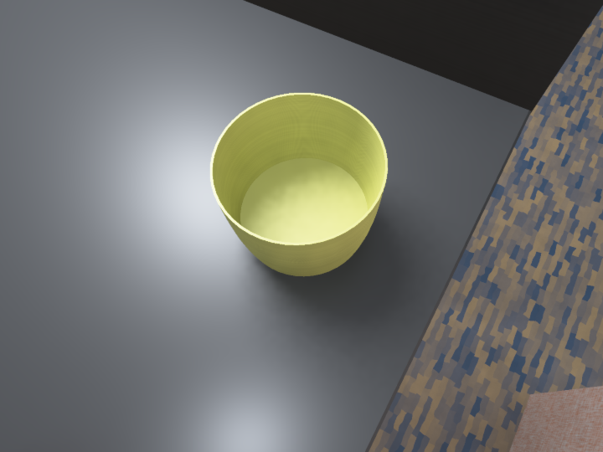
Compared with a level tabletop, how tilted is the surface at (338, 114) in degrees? 89
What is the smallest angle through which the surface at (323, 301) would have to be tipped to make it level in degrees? 0
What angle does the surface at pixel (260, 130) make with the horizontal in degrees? 88
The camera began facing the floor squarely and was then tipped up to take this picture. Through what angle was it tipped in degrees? 24
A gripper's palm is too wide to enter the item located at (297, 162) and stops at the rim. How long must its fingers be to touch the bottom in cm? 6.4
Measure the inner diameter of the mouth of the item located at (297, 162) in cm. 9.7
